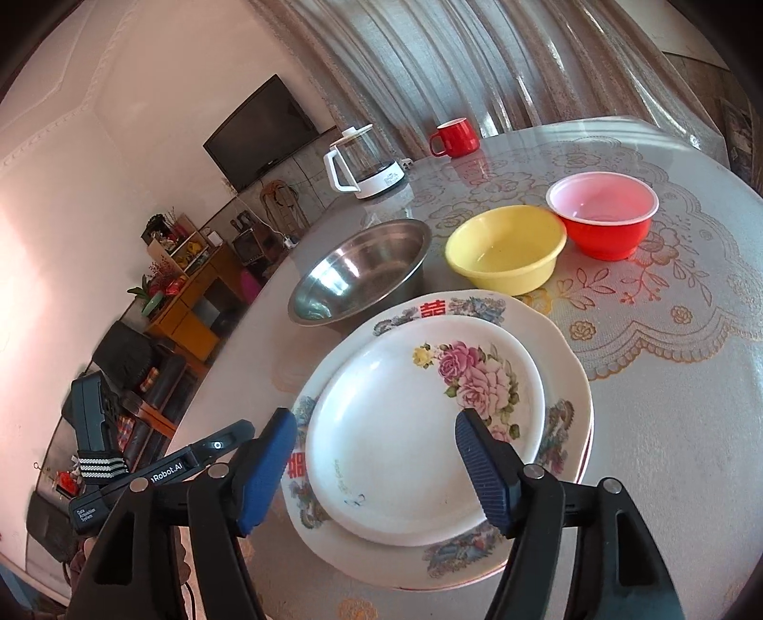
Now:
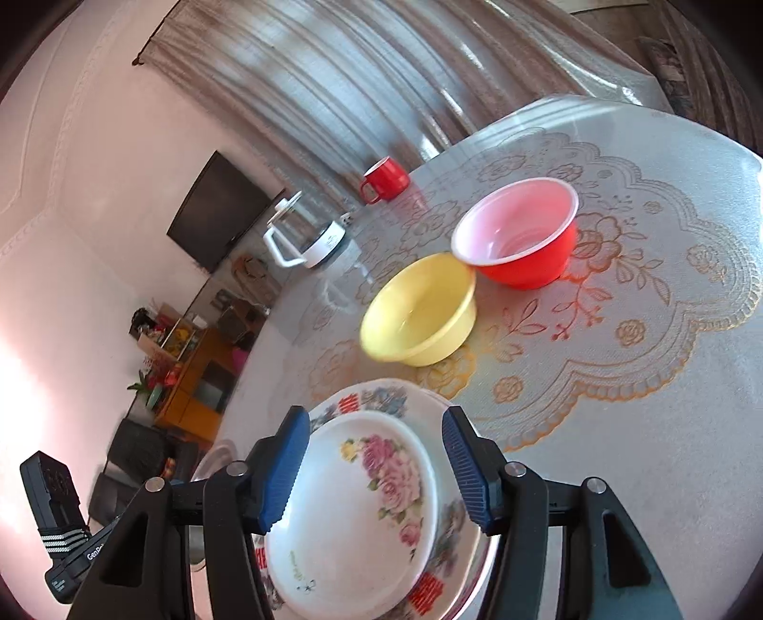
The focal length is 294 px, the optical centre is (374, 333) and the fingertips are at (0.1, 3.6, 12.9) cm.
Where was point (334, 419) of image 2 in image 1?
[411, 322]
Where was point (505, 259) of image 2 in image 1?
[599, 223]
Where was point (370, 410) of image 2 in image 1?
[461, 316]
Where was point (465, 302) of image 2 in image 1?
[559, 247]
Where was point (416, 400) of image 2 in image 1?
[516, 313]
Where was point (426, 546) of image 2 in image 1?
[533, 444]
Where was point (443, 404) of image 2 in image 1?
[546, 318]
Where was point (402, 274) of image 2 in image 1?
[491, 212]
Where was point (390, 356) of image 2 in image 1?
[479, 274]
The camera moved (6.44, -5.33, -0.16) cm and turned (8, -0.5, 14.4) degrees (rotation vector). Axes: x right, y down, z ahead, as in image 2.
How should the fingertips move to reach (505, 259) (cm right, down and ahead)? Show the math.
Match in image 1: (599, 223)
Lens distortion: too large to triangulate
Depth by eye ≈ 17.9 cm
Right of the camera ≈ 8.7 cm
Down from the camera ≈ -4.9 cm
From the fingertips = (right, down, depth) - fingertips = (8.7, -4.9, 17.9) - (0.1, 3.6, 12.9) = (8.6, -8.5, 5.0) cm
Between the fingers? no
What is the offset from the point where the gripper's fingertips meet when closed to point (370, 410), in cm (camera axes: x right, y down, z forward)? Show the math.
Match in image 1: (461, 316)
Lens distortion: small
Without the rotation = (461, 316) rotated by (-8, 0.5, -14.4) degrees = (462, 335)
Shift in x = 462 - 370 = 92 px
Pixels from centre = 462 - 374 = 88 px
Depth = (focal length × move right - pixels from centre × move ahead) / shift = (294 × 6.44 - 88 × (-0.16)) / 92 = (1893.36 - (-14.08)) / 92 = 1907.44 / 92 = 20.7 cm
Right of the camera ≈ -0.3 cm
Down from the camera ≈ 5.6 cm
From the fingertips = (right, down, depth) - fingertips = (-0.3, 5.6, 20.7) - (0.1, 3.6, 12.9) = (-0.4, 2.0, 7.8) cm
Between the fingers? no
